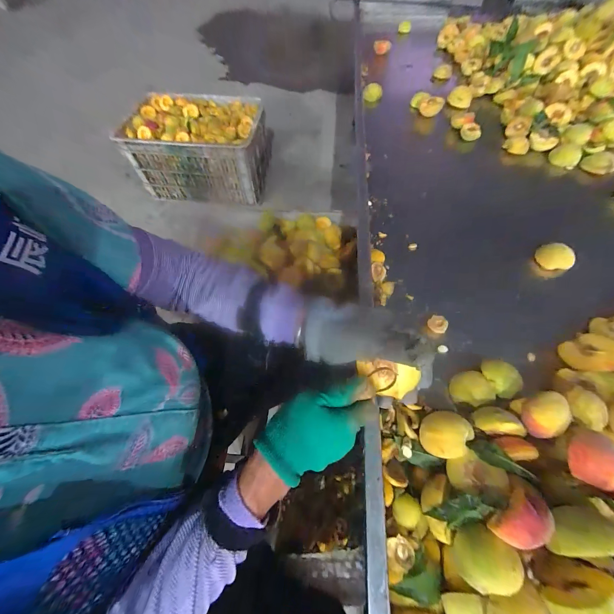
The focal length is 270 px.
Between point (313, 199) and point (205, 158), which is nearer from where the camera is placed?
point (205, 158)

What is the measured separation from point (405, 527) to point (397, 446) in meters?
0.082

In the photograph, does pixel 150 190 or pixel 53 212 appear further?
pixel 150 190

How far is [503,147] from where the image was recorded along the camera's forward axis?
700mm

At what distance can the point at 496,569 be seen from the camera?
0.254 meters

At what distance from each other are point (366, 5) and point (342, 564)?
1.827 metres

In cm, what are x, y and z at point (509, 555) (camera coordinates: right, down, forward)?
(19.5, 24.0, 25.8)

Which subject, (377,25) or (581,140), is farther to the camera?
(377,25)

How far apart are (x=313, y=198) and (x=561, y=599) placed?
160.2cm

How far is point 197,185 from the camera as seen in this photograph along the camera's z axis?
1.097 m

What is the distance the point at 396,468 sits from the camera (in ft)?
1.120

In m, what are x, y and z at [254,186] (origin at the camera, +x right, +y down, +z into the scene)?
(-0.215, -0.491, 1.094)

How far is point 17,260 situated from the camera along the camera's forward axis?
0.162 meters

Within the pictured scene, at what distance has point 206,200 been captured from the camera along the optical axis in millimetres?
1160

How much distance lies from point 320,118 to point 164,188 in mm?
1037

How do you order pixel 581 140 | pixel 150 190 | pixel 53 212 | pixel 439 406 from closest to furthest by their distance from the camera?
pixel 53 212 < pixel 439 406 < pixel 581 140 < pixel 150 190

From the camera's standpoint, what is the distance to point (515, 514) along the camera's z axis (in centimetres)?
26.0

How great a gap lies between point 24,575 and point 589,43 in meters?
1.369

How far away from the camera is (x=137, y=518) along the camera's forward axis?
222 mm

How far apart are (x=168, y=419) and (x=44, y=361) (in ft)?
0.389

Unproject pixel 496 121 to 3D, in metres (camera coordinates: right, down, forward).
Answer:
(0.546, -0.534, 0.771)

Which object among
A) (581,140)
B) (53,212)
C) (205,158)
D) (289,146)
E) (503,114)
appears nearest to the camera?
(53,212)

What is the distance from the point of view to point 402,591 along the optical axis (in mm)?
262
